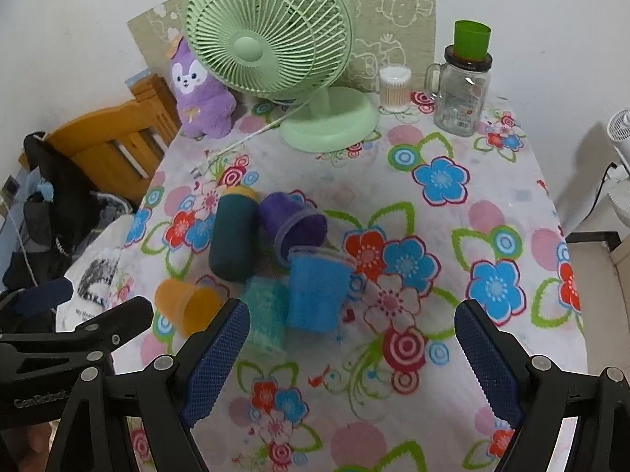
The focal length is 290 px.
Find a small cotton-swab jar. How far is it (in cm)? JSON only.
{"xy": [394, 77], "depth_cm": 43.8}
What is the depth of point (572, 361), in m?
0.248
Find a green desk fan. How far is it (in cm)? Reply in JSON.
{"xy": [268, 24], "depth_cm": 23.5}
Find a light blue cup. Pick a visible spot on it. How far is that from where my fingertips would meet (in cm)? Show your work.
Where the fingertips would meet: at (353, 304), depth ≈ 12.9 cm
Light blue cup: at (320, 273), depth ≈ 28.2 cm
Ahead = object depth - fingertip depth = 28.2 - 12.9 = 15.3 cm
Right of the fingertips ≈ -3.1 cm
Down from the fingertips ≈ 1.1 cm
Distance = √(ahead² + right² + down²) = √(15.3² + (-3.1)² + 1.1²) = 15.6 cm
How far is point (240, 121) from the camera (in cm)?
53.5
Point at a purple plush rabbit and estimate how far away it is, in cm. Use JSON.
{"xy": [205, 105], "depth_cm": 45.7}
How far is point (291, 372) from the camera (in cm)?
29.1
